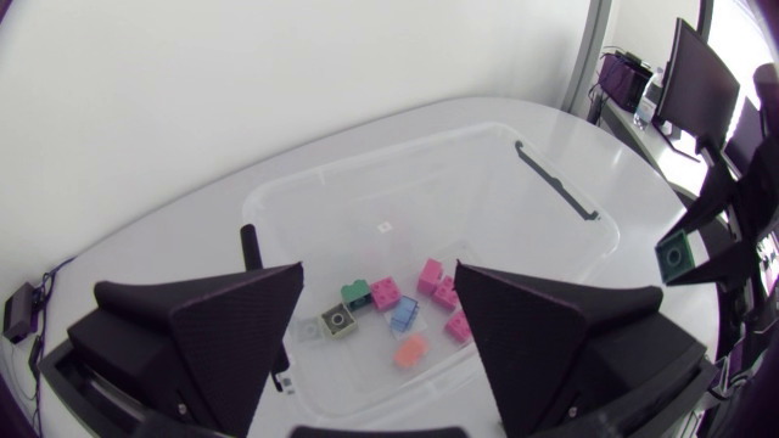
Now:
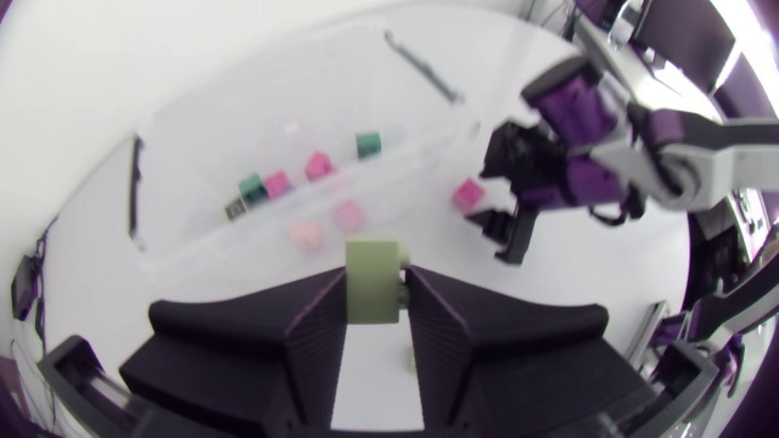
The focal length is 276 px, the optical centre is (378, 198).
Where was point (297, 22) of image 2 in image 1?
[368, 110]
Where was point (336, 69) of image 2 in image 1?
[463, 176]
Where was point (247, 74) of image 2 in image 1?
[385, 172]
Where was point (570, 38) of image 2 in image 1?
[595, 121]
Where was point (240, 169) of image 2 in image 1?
[343, 273]
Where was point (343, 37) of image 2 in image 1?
[476, 143]
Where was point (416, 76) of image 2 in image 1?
[549, 190]
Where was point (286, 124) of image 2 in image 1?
[405, 229]
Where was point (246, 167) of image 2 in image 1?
[350, 271]
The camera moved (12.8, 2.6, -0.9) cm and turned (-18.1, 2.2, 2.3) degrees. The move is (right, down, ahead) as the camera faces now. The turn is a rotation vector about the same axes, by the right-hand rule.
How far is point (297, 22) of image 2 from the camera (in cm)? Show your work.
In image 1: (368, 110)
Lens distortion: too large to triangulate
Estimated depth ≈ 51.5 cm
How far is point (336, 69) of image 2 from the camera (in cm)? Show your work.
In image 1: (463, 176)
Lens distortion: too large to triangulate
Estimated depth ≈ 28.6 cm
